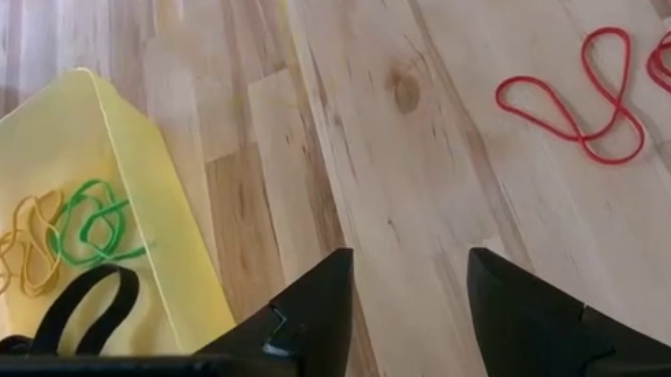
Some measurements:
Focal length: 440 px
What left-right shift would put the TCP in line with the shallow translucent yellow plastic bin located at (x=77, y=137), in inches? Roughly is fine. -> left 9
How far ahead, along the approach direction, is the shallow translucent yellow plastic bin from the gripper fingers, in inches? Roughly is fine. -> 9
